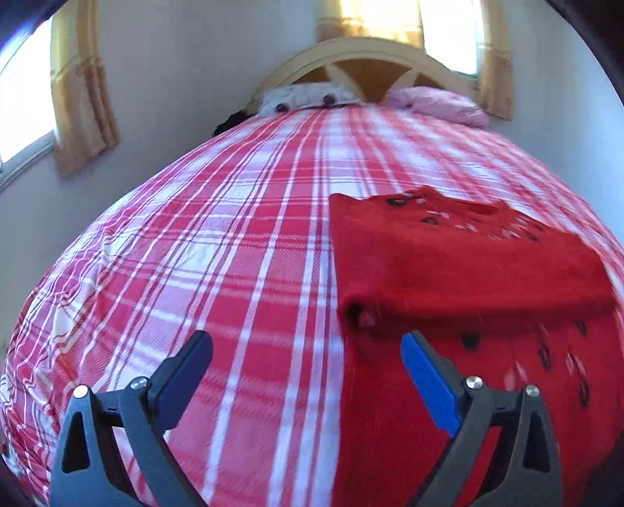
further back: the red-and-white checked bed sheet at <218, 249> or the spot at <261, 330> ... red-and-white checked bed sheet at <218, 249>
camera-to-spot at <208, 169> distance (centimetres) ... 46.5
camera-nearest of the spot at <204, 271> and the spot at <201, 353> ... spot at <201, 353>
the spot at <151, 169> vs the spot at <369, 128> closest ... spot at <369, 128>
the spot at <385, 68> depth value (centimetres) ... 116.1
